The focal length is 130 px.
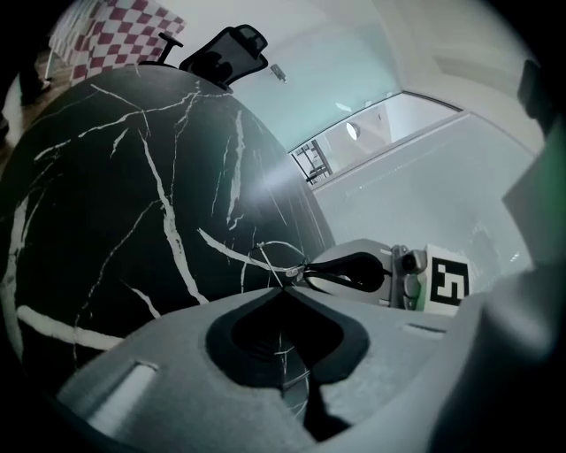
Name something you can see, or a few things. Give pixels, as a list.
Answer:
- black marble table (107, 222)

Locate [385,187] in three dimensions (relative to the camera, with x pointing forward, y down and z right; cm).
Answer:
(65.2, -21.2, 60.8)

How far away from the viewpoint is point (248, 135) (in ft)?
0.92

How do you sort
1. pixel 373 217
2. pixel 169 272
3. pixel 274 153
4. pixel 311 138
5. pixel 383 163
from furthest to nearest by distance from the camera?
pixel 311 138
pixel 383 163
pixel 373 217
pixel 274 153
pixel 169 272

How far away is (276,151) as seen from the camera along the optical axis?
1.442ft

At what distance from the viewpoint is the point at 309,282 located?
0.14 meters

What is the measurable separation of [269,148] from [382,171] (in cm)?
76.4

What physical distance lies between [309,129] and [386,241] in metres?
1.56

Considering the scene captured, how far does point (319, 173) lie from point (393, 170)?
70.67 inches

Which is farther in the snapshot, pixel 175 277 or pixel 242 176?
pixel 242 176

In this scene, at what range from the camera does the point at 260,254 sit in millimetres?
151

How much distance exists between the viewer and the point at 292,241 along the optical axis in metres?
0.24

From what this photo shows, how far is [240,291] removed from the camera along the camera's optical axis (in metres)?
0.11

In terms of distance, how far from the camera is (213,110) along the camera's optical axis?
192mm

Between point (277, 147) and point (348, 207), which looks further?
point (348, 207)

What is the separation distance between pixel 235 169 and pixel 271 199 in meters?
0.08

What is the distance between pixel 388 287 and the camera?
4.52 inches

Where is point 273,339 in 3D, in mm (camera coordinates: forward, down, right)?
(118, 127, -8)
